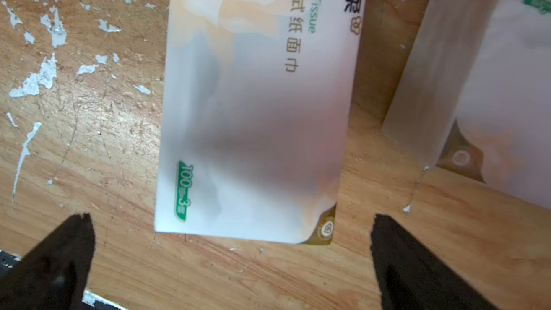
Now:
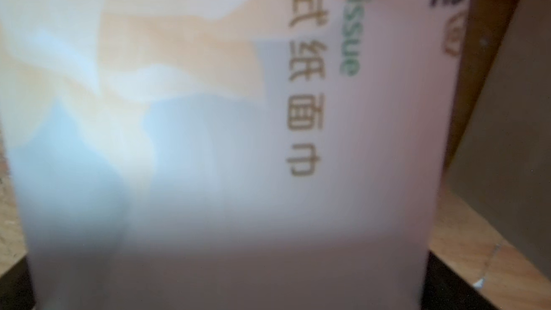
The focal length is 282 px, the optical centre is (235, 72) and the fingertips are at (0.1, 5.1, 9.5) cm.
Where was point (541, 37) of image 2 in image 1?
[426, 42]
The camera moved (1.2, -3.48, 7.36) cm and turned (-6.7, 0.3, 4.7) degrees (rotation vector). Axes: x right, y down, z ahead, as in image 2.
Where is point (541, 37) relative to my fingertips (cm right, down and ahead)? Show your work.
Match in image 1: (426, 42)
Lens distortion: small
Corrected for the turn = (426, 42) rotated by (6.7, -0.3, -4.7) degrees = (424, -8)
Parallax in x = 424 - 541 = -117 px
Pixels from centre = 424 - 235 = 189 px
Depth = (focal length * move right - pixels from centre * move ahead) / parallax = (282 * 1.2 - 189 * 7.36) / (-117) = (338.4 - 1391.04) / (-117) = -1052.64 / (-117) = 9.0 cm
Right of the camera = (x - centre x) * depth / focal length = (541 - 235) * 9.0 / 282 = 9.8 cm
Down from the camera = (y - centre y) * depth / focal length = (37 - 72) * 9.0 / 282 = -1.1 cm
From the fingertips = (right, down, depth) - fingertips = (9.8, -1.1, 9.0) - (0.1, 5.1, 9.5) = (9.7, -6.2, -0.5) cm
Between the fingers? no
